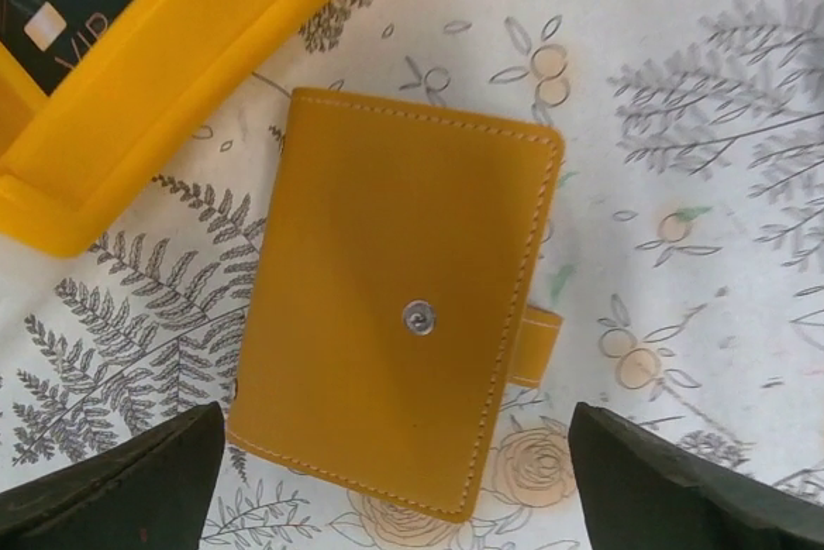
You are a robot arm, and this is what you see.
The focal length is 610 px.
Can you estimate how wide the orange card holder actually is? Answer in inches. A rough figure will do. Just the number.
Answer:
3
Tell me the distance from the camera to the orange card holder. Answer in inches. A rough figure will do. Just the number.
Answer:
6
